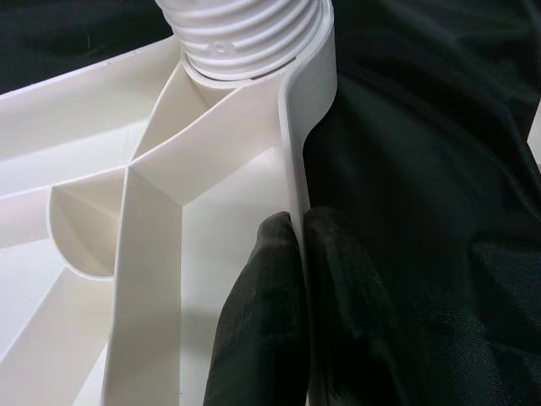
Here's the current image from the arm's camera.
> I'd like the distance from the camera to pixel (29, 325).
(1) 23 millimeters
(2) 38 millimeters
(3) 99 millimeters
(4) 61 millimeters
(3)
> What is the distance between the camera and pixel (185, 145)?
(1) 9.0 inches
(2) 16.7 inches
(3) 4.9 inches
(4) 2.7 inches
(3)
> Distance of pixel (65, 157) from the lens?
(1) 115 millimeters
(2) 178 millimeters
(2)
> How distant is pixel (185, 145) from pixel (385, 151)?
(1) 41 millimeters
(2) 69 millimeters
(2)
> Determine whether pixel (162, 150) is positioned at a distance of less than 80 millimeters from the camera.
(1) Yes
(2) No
(2)
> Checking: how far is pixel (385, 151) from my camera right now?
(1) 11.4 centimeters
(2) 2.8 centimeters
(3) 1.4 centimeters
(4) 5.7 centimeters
(1)
